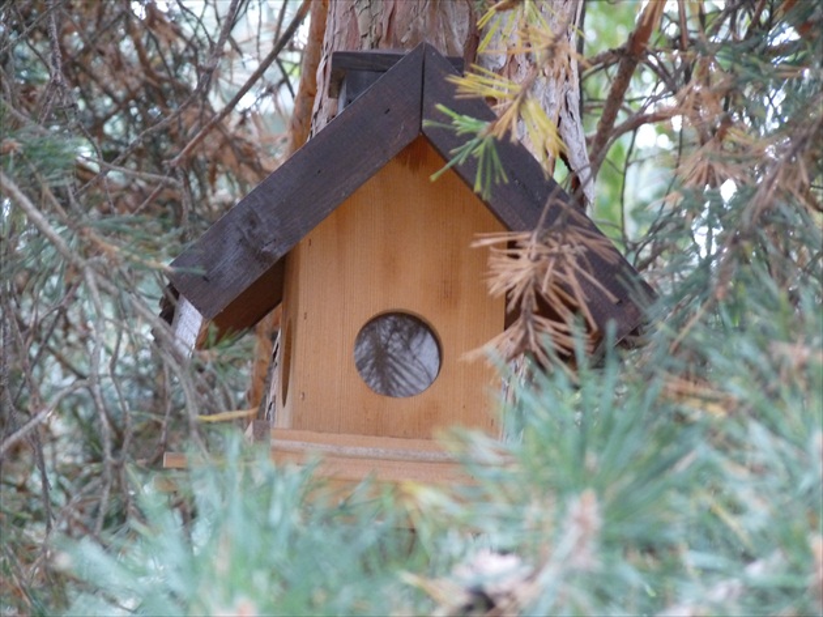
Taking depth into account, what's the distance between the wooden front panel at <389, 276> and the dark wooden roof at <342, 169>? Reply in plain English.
Best guess: 3.2 in.
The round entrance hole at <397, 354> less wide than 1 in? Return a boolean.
false
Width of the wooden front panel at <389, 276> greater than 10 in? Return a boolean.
false
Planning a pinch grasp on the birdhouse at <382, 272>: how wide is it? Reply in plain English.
The birdhouse at <382, 272>: about 10.0 in.
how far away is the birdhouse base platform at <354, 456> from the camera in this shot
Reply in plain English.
40.9 in.
